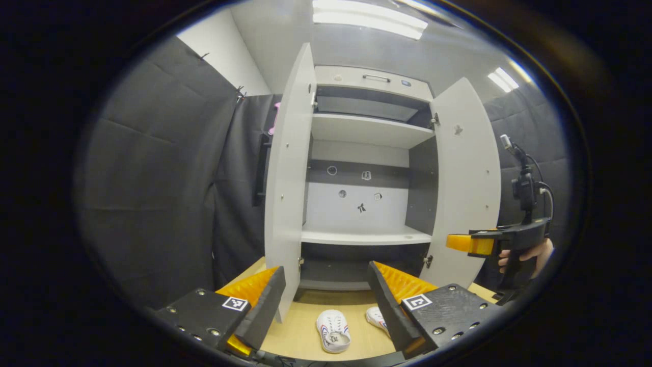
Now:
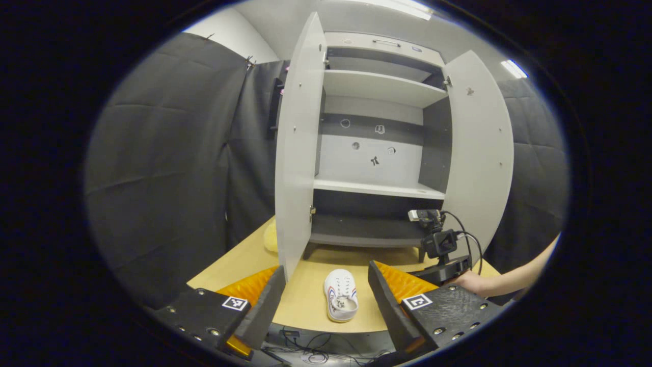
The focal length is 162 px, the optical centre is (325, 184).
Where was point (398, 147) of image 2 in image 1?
[384, 192]
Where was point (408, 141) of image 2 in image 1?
[394, 186]
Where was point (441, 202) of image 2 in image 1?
[427, 245]
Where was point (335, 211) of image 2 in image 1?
[324, 257]
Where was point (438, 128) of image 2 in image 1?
[425, 169]
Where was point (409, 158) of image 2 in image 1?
[396, 203]
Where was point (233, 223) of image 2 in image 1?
[220, 262]
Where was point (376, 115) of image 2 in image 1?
[362, 160]
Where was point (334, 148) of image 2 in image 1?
[321, 197]
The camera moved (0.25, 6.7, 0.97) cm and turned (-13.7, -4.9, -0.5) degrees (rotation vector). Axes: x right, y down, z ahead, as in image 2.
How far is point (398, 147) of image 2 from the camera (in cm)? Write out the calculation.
In image 1: (384, 192)
Lens distortion: too large to triangulate
Depth ~ 70.9 cm
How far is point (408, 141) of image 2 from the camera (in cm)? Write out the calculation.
In image 1: (394, 186)
Lens distortion: too large to triangulate
Depth ~ 69.6 cm
